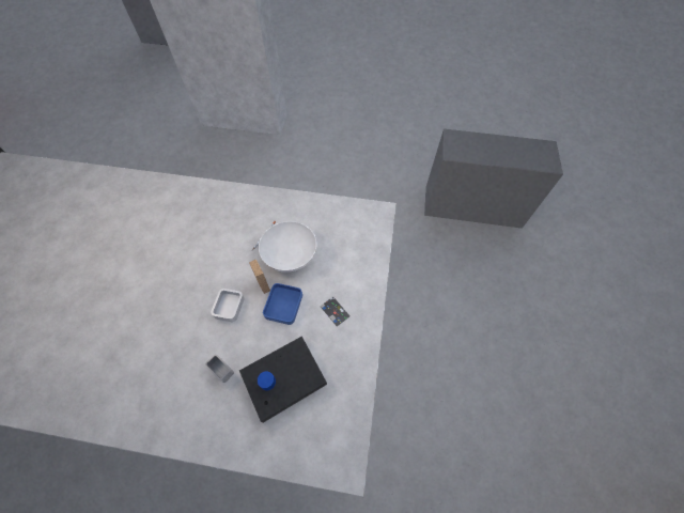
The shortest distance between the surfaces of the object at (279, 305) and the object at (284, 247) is 4 centimetres.
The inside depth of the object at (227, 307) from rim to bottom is 2 centimetres.
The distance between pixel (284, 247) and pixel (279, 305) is 21 centimetres.
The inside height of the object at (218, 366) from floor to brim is 3 centimetres.
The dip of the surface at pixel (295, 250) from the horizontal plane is 2°.
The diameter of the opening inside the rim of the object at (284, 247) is 18 centimetres.
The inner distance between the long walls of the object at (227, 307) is 6 centimetres.
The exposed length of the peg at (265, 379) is 4 centimetres.
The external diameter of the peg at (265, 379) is 4 centimetres.
